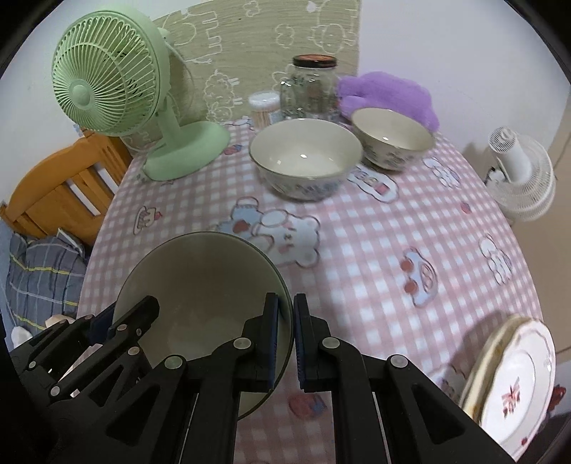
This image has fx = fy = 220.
From the camera's viewpoint, the farther of the bigger bowl at (305, 157) and the pink checked cloth at (375, 250) is the bigger bowl.
In the comparison between the point at (162, 140) and the smaller bowl at (393, 139), the closer to the camera is the smaller bowl at (393, 139).
Looking at the point at (249, 69) and the point at (162, 329), what sits nearer the lens is the point at (162, 329).
Of the point at (137, 244) and the point at (450, 297), the one farther from the camera is the point at (137, 244).
